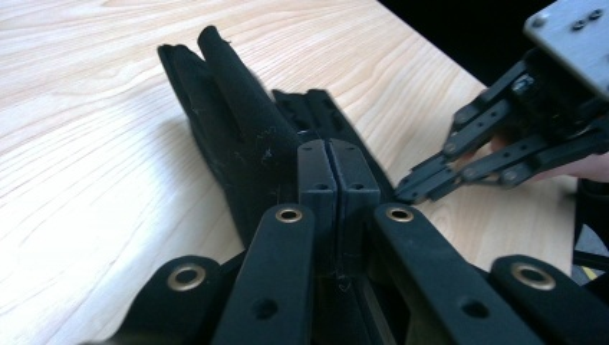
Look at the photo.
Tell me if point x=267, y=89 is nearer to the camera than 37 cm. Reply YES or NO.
YES
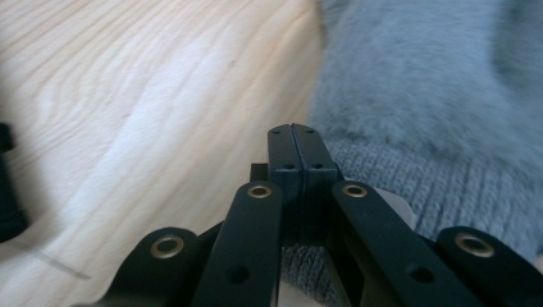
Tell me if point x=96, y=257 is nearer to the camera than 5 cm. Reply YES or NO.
NO
